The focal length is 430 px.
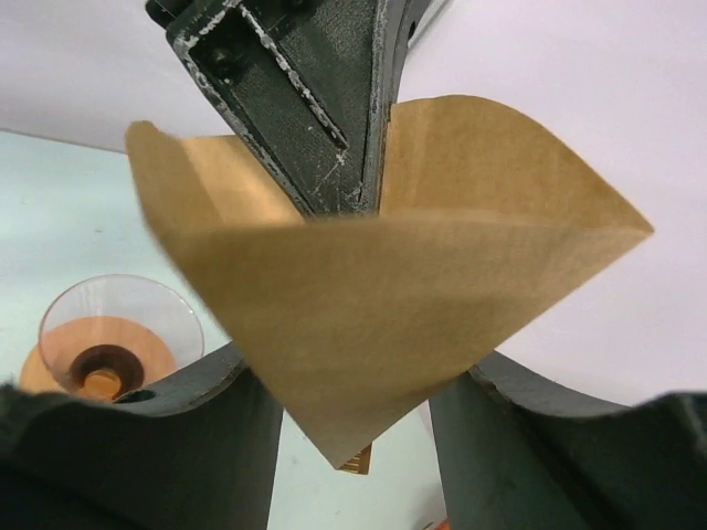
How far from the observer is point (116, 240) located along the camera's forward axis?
0.614 m

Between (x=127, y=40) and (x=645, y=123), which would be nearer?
(x=645, y=123)

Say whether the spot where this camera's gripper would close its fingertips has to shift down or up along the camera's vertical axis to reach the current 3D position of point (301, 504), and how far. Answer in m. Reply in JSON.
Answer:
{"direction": "down", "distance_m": 0.283}

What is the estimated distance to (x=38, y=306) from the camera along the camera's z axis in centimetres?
50.0

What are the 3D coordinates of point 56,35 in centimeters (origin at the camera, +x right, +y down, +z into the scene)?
(-42.4, -32.6, 60.1)

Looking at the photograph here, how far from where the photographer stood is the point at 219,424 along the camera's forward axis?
0.076 m

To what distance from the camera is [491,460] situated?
7.3cm

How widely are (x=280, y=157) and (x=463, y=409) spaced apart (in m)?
0.087

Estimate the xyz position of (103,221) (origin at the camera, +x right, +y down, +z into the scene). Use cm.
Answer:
(-37.0, -6.7, 62.1)

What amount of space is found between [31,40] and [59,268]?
331 millimetres

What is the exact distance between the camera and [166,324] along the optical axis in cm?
39.4

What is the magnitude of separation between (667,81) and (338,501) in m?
0.686

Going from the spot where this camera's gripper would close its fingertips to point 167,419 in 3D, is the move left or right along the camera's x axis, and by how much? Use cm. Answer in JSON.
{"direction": "left", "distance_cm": 2.5}

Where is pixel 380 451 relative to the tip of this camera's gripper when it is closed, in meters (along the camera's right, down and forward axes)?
(0.036, 0.267, 0.517)

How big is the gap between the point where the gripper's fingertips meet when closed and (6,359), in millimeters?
486

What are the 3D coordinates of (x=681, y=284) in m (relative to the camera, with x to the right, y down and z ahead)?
(0.389, 0.020, 0.515)

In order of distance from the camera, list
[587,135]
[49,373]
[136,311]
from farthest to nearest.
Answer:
[587,135]
[136,311]
[49,373]

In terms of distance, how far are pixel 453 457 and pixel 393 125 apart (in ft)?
0.302

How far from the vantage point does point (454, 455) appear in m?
0.101

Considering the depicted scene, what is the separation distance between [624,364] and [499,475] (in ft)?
1.933

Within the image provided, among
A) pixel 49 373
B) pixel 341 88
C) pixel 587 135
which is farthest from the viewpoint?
pixel 587 135

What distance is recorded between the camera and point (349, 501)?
586 mm

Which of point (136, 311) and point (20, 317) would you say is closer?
point (136, 311)

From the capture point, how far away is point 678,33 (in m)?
0.525

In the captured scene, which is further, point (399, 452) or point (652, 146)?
point (399, 452)

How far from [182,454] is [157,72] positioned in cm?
78.5

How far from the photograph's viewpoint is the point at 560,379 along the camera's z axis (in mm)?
608
